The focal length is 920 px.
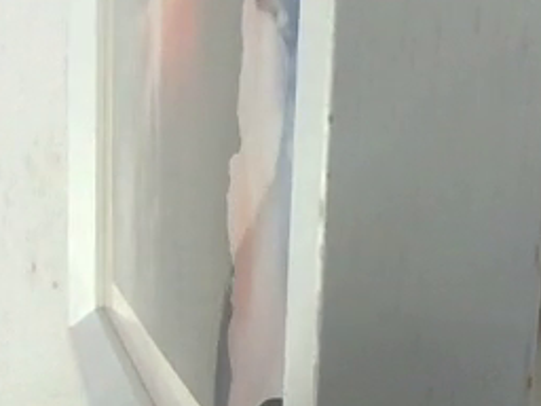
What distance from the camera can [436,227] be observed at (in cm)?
9.4

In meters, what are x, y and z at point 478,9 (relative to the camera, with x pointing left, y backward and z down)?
(-0.022, -0.094, -0.020)

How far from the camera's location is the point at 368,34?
94mm

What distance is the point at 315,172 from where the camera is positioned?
3.73 inches

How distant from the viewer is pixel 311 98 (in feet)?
0.31

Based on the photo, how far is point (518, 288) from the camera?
3.74 inches

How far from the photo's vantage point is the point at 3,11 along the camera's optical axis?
609 mm

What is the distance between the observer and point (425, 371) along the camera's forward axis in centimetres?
9.5

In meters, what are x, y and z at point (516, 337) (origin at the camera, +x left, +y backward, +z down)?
(-0.026, -0.095, 0.014)

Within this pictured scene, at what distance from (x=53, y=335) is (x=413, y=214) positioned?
50.6 centimetres

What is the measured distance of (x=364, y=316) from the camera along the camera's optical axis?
0.09m

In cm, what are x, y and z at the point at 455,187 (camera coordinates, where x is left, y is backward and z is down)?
(-1.9, -9.4, -0.2)

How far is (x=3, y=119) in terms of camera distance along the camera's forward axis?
61.3 centimetres
